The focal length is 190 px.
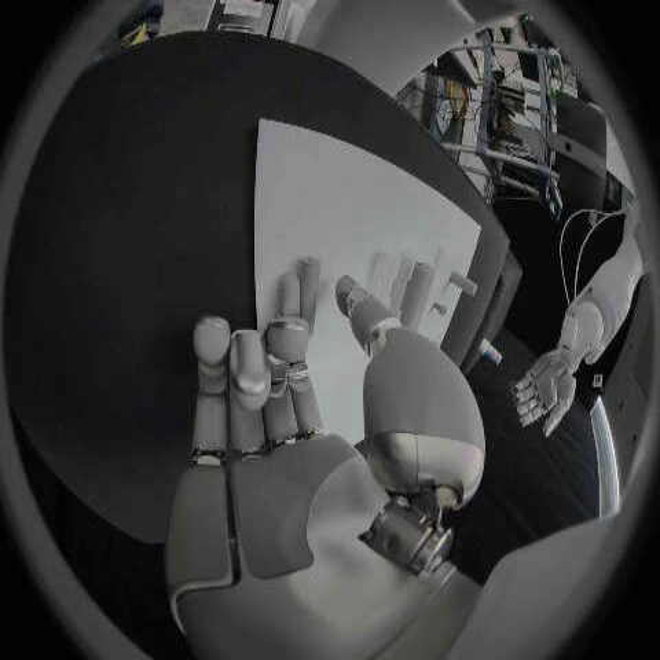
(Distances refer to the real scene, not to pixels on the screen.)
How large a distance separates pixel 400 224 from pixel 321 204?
8.9cm

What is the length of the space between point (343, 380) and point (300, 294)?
124mm

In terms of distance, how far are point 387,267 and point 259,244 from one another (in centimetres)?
12.0

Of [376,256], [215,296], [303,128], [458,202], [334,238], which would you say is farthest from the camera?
[458,202]

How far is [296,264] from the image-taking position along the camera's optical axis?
130 mm

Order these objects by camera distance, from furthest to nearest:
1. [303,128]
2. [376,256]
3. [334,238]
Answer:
[376,256] → [334,238] → [303,128]

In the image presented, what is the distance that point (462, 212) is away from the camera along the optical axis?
0.681 ft

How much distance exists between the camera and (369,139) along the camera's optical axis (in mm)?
111

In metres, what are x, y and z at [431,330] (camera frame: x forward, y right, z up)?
(0.296, 0.189, -0.002)

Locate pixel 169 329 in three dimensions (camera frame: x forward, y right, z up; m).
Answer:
(0.106, -0.113, 0.000)

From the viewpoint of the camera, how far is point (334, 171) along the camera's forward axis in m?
0.111

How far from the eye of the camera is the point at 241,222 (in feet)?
0.339

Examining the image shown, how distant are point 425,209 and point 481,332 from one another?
1075mm

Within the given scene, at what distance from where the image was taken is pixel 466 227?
227mm

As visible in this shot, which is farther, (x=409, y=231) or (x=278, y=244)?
(x=409, y=231)

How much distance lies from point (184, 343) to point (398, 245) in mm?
204

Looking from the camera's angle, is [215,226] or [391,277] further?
[391,277]

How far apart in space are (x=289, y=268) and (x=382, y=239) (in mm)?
91

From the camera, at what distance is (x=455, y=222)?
0.205 metres

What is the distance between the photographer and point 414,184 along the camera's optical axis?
0.148 metres

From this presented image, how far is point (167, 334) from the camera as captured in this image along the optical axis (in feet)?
0.349

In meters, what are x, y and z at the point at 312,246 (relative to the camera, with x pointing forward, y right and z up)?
(0.131, -0.009, 0.049)

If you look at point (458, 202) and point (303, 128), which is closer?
point (303, 128)
